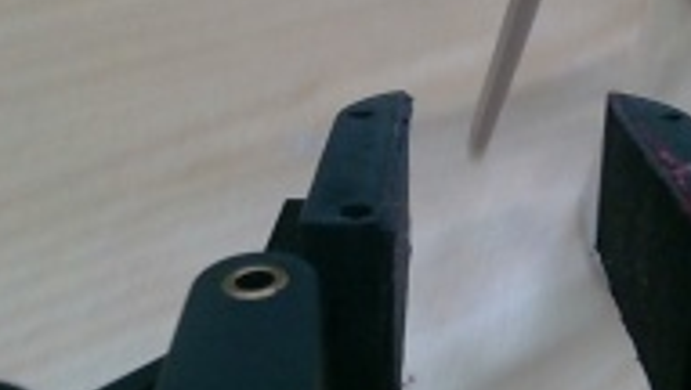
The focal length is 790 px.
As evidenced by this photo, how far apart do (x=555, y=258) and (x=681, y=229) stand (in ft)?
0.38

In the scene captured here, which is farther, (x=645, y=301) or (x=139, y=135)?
(x=139, y=135)

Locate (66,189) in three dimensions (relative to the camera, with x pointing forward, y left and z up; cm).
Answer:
(19.9, 6.7, 0.2)

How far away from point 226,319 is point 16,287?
0.13 meters

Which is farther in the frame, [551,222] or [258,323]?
[551,222]

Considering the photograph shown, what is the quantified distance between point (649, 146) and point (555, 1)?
0.19 meters

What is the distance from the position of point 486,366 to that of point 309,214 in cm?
10.6

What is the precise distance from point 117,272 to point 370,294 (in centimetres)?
12.0

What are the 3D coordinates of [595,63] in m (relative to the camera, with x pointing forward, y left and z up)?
(0.244, -0.081, 0.042)

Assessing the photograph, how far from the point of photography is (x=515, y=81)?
0.23 metres

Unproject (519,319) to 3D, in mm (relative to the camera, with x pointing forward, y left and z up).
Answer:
(178, -40, -28)

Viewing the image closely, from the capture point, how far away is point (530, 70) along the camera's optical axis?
0.785ft

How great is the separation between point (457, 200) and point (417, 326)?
0.04 metres

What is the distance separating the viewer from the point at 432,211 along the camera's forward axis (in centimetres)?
19.9

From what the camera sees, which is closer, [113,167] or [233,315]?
[233,315]

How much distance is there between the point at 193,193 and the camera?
20.0cm

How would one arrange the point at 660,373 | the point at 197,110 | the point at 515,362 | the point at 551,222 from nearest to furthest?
the point at 660,373
the point at 515,362
the point at 551,222
the point at 197,110

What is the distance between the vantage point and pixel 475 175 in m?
0.21

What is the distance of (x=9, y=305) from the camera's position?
6.95 inches

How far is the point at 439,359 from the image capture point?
17.1 centimetres

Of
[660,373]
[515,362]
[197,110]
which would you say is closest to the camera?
[660,373]

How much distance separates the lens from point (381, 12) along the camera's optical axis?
255mm

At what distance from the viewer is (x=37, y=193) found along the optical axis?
7.80 inches
